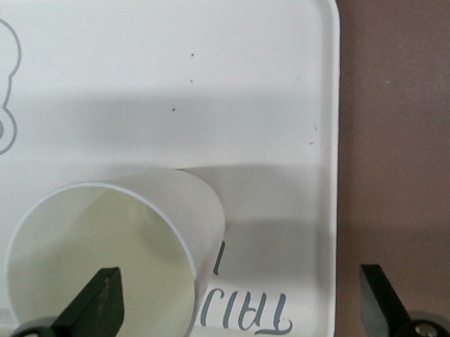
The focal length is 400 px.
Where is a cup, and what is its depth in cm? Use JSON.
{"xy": [153, 224], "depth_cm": 22.9}
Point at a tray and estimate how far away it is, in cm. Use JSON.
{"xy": [104, 73], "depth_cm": 22.9}
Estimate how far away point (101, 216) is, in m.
0.201
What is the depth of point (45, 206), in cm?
15.5
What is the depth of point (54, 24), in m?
0.230
